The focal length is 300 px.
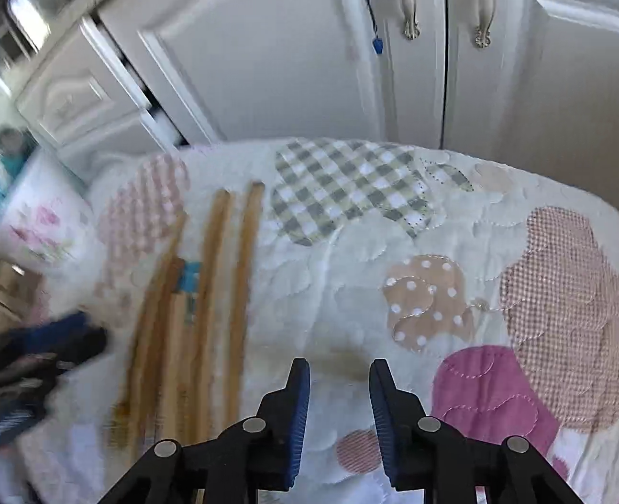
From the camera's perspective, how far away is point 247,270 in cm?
17.0

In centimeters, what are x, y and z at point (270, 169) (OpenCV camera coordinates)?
(-2.9, -6.0, 20.6)

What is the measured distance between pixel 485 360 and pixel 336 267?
0.090 meters

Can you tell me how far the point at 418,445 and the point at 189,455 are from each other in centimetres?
6.6

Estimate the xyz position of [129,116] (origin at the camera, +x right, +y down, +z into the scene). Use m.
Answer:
(-0.325, -0.256, 0.421)

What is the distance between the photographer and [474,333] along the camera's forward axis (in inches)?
4.75

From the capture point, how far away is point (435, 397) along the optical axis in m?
0.112

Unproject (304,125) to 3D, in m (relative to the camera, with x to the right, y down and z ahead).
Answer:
(-0.009, -0.188, 0.408)

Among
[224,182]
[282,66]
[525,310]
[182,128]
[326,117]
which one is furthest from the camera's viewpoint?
[182,128]

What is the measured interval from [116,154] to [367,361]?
0.657m

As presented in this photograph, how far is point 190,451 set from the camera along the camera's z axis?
0.216 ft

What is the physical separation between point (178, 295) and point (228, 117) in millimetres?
356

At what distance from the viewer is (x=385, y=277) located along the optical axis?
14.6 cm

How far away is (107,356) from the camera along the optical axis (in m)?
0.172

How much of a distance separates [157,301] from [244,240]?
0.071 m

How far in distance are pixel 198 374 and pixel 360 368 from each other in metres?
0.089

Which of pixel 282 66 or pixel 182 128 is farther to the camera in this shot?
pixel 182 128

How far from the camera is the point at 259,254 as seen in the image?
0.173m

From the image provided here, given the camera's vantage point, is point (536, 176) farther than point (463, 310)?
Yes

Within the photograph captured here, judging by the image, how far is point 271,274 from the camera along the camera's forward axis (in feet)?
0.540

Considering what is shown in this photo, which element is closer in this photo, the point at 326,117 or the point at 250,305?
the point at 250,305

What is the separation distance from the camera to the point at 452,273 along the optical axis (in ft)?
0.450

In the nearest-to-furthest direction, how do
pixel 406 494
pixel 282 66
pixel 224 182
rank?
pixel 406 494 < pixel 224 182 < pixel 282 66
